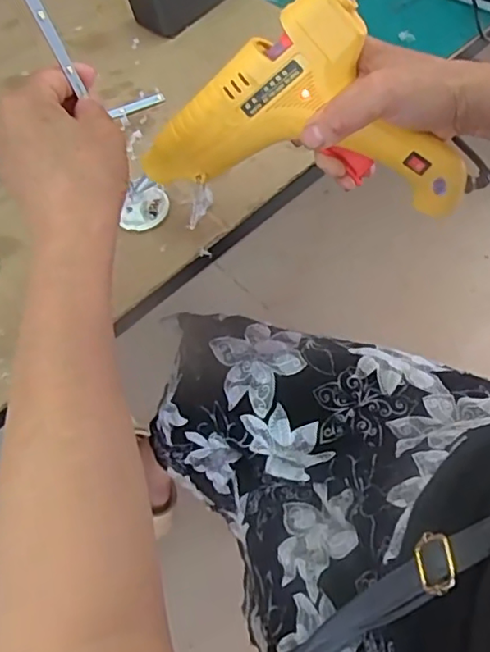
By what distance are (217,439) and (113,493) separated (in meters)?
0.374

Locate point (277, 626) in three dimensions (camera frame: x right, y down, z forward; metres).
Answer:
(0.027, 0.220, 0.466)

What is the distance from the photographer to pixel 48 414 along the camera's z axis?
0.230 metres

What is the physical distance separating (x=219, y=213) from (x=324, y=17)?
163 mm

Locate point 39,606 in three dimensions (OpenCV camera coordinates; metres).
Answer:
(-0.063, 0.086, 0.200)

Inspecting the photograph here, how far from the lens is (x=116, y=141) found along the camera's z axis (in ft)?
0.944

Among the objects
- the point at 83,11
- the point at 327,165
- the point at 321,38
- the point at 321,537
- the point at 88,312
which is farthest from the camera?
the point at 83,11

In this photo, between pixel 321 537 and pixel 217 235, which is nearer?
pixel 217 235

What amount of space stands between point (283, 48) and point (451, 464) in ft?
0.894

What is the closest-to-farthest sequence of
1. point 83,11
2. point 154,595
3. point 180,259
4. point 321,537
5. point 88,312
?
point 154,595, point 88,312, point 180,259, point 321,537, point 83,11

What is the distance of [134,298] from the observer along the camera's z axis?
38.6 cm

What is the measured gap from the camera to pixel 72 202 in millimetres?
261

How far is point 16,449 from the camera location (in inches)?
8.80

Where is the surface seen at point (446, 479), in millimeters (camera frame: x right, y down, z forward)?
(123, 90, 355)

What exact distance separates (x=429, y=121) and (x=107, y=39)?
1.179 ft

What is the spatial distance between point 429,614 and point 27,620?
19.4 centimetres

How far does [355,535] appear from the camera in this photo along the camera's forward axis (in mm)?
421

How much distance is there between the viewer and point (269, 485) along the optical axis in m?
0.542

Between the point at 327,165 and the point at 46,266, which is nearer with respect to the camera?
the point at 46,266

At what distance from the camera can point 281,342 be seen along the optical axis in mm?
556

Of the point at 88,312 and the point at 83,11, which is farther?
the point at 83,11

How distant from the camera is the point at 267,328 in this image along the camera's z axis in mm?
567

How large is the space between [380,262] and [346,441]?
0.845 m
